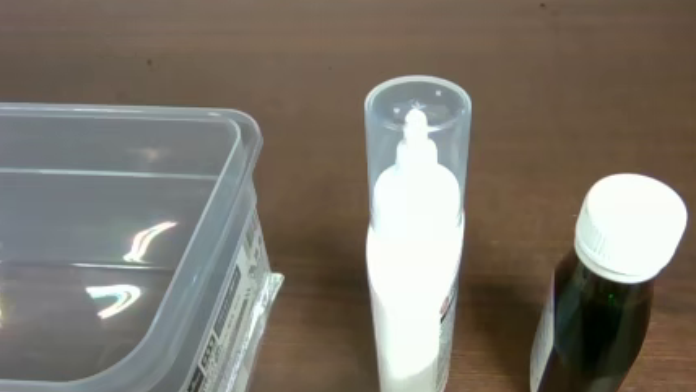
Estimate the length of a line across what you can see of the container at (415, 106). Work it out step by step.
True span ≈ 2.9 cm
Edges: (366, 249), (461, 249)
Span in pixels = 461 - 366 = 95 px
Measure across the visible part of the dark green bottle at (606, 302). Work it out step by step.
True span ≈ 3.4 cm
Edges: (552, 282), (650, 318)
Span in pixels = √((650 - 552)² + (318 - 282)²) = 104 px
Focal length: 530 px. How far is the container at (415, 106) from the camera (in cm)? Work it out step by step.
Distance from the camera = focal length × true span / span in pixels = 530 × 2.9 / 95 = 16.2 cm
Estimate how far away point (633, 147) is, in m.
0.36
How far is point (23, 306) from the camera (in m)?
0.28
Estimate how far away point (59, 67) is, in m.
0.46
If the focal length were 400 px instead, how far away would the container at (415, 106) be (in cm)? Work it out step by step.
Distance from the camera = focal length × true span / span in pixels = 400 × 2.9 / 95 = 12.2 cm
